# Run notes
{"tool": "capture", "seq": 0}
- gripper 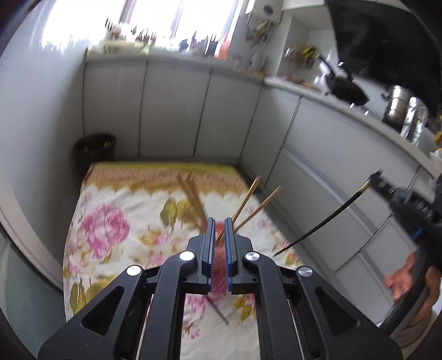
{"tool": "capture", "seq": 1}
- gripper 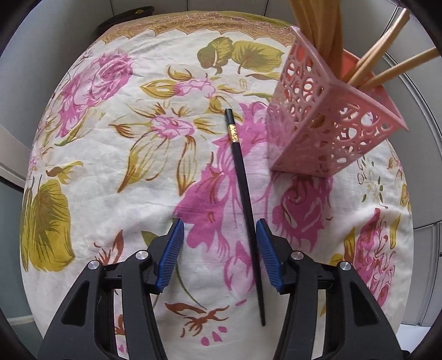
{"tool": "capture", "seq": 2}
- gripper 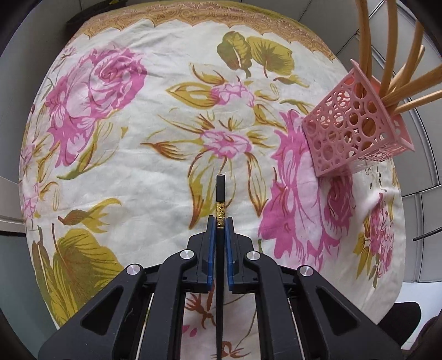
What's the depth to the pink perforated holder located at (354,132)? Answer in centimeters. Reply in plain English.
Along the camera's viewing axis, the pink perforated holder located at (354,132) is 10.4 cm out.

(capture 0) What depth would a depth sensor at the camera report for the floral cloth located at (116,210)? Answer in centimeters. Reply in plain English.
The floral cloth located at (116,210) appears at a camera distance of 41.5 cm.

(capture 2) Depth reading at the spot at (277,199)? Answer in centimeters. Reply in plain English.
Relative to the camera, the spot at (277,199) sits at a depth of 14.3 cm.

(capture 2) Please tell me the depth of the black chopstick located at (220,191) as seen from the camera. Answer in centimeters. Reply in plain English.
The depth of the black chopstick located at (220,191) is 13.0 cm.

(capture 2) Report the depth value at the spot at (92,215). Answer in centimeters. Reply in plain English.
Relative to the camera, the spot at (92,215) sits at a depth of 10.5 cm.

